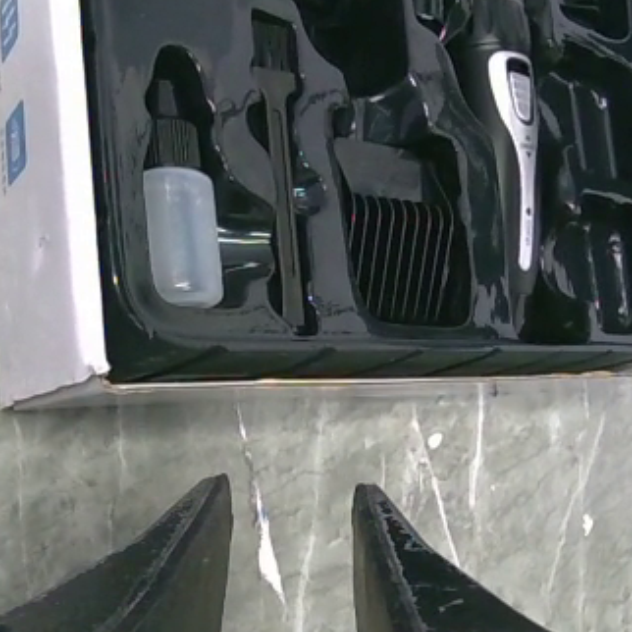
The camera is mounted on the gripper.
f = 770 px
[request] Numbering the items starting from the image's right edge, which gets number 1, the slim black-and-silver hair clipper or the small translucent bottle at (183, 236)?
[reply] the slim black-and-silver hair clipper
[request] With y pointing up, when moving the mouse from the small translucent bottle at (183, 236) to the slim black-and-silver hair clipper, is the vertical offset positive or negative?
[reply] positive
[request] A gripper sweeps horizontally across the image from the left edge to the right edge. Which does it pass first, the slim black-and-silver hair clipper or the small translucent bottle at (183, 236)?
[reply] the small translucent bottle
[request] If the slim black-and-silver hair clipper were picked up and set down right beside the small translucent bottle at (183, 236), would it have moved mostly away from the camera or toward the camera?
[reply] toward the camera
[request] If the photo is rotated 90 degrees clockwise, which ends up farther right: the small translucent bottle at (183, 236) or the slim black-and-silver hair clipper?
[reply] the slim black-and-silver hair clipper
